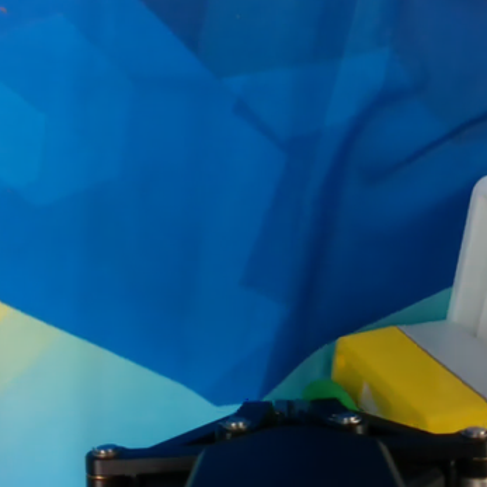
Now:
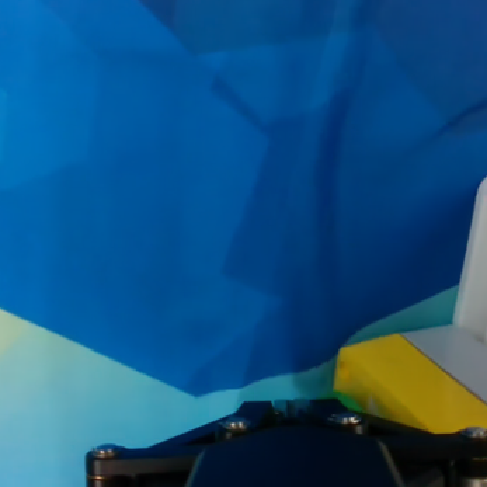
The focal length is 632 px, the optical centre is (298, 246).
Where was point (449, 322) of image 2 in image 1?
[444, 317]
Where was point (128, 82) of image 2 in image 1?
[156, 102]
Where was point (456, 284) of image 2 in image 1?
[451, 283]
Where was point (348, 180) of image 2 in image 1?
[356, 189]
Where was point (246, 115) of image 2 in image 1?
[263, 131]
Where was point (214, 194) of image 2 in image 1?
[233, 205]
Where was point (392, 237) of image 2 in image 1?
[395, 242]
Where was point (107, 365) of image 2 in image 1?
[132, 368]
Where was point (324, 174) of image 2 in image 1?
[334, 185]
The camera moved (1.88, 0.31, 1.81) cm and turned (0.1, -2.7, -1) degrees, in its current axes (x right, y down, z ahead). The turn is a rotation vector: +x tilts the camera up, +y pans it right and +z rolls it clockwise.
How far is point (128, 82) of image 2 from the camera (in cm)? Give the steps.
Same point in image 1: (156, 102)
Lens distortion: small
With the camera's turn undone = (156, 102) rotated by (-0.1, 2.7, 1) degrees = (190, 102)
Shift in x = 190 - 128 = 62 px
Pixels from centre = 190 - 298 = -108 px
Depth = (focal length * move right - pixels from centre * move ahead) / shift = (632 * 1.88 - (-108) * 1.81) / 62 = (1188.16 - (-195.48)) / 62 = 1383.64 / 62 = 22.3 cm
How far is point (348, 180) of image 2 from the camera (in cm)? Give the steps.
Same point in image 1: (356, 189)
Lens distortion: small
With the camera's turn undone = (356, 189) rotated by (-0.1, 2.7, 1) degrees = (387, 191)
Shift in x = 387 - 348 = 39 px
Pixels from centre = 387 - 298 = 89 px
Depth = (focal length * move right - pixels from centre * move ahead) / shift = (632 * 1.88 - 89 * 1.81) / 39 = (1188.16 - 161.09) / 39 = 1027.07 / 39 = 26.3 cm
